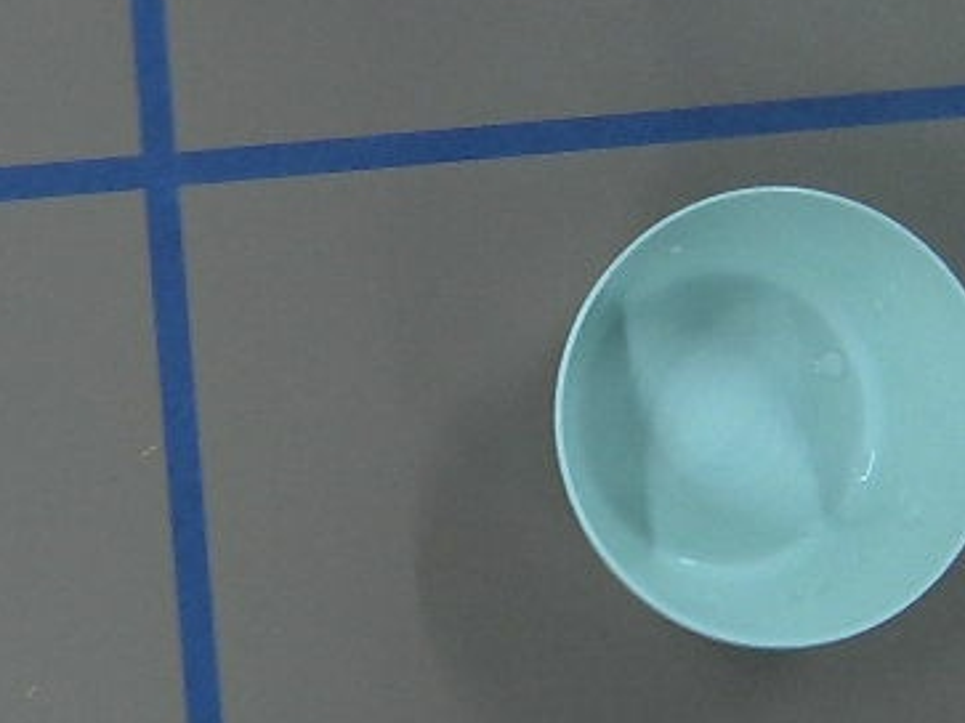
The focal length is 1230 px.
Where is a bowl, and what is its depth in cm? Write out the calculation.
Pixel: (782, 402)
Edge pixels: (619, 257), (937, 575)
Span in pixels = √((937 - 619)² + (575 - 257)²) = 450 px
Physical span ≈ 11.7 cm
Depth = focal length · physical span / span in pixels = 1230 · 11.7 / 450 = 32.0 cm
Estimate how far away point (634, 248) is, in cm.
33.2
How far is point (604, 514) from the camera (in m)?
0.334
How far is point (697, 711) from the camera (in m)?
0.333
